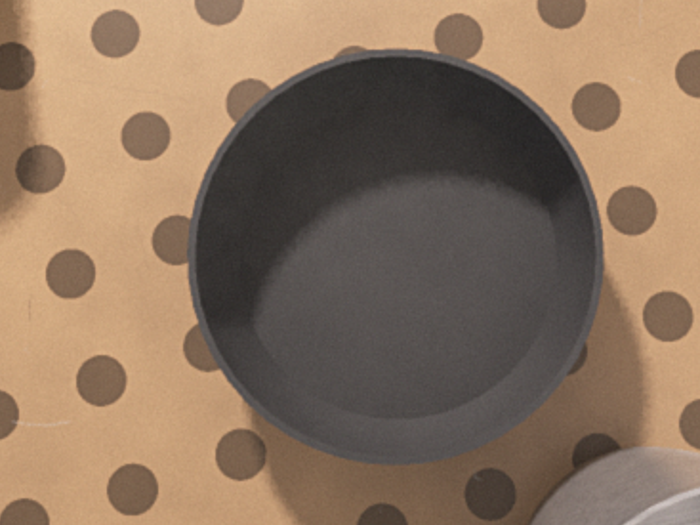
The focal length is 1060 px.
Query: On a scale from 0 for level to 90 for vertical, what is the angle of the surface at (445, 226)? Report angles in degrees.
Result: 0
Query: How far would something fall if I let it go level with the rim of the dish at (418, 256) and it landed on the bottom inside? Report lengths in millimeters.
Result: 25
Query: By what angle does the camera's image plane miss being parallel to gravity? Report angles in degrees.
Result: 85
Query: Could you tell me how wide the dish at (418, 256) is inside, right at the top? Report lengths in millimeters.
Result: 107
